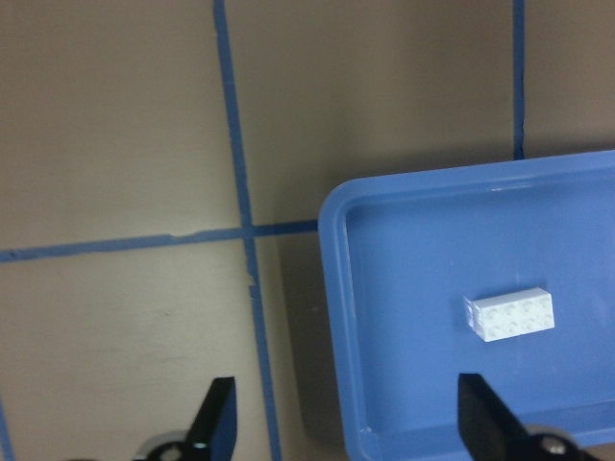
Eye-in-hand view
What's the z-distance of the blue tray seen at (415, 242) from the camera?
39.5 cm or so.
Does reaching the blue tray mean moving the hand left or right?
Confirmed: right.
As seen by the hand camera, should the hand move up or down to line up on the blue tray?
Needs to go up.
